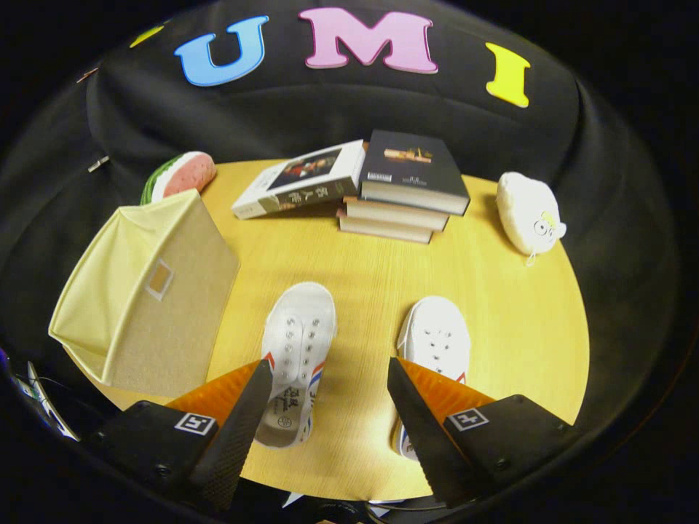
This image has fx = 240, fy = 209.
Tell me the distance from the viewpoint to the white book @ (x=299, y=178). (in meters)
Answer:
0.403
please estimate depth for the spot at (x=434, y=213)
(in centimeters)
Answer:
35.6
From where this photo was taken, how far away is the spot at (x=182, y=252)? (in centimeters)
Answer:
23.5
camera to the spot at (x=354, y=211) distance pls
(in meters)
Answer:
0.387
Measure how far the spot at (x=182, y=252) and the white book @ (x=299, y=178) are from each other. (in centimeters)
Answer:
25.6
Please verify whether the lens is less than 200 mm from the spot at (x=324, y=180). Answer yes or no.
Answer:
No.
